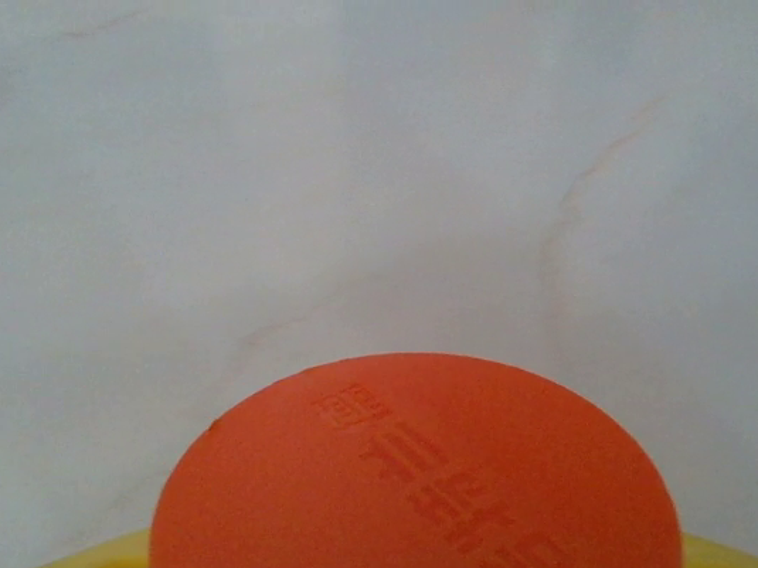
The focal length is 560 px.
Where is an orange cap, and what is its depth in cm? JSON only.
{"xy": [394, 516], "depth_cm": 5.8}
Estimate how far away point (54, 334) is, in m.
0.179
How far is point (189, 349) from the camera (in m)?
0.180
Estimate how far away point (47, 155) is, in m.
0.222
